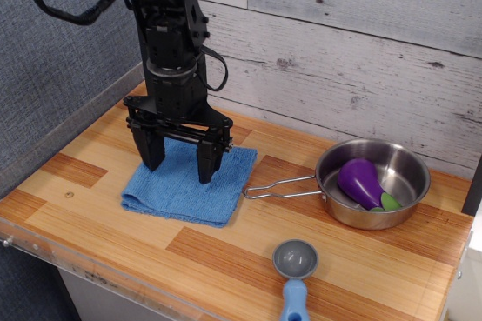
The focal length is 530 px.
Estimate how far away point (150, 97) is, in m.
0.467
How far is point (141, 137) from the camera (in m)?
0.472
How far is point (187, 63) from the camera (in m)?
0.421
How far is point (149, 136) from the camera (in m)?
0.478
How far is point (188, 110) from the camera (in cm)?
44.5
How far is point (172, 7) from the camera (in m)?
0.417
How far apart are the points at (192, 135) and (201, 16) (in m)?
0.100
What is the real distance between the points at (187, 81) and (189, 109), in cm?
2.6
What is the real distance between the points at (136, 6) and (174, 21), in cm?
3.0
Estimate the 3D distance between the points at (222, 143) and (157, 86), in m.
0.072
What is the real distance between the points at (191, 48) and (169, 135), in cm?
8.8
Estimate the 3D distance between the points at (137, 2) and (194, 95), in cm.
8.8
